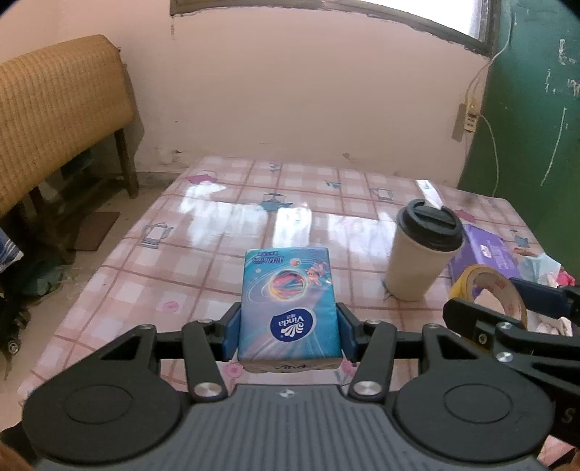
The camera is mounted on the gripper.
[request] how far away is point x=212, y=274 from the camera in this shot
[reply] ~36.5 centimetres
[request] How far does point x=373, y=371 sit from point x=212, y=274?
[reply] ~32.4 centimetres
[request] Give me the depth of point x=116, y=147.
[reply] ~107.5 centimetres
[request] farther from camera: point x=226, y=253 or point x=476, y=211?
[reply] point x=476, y=211
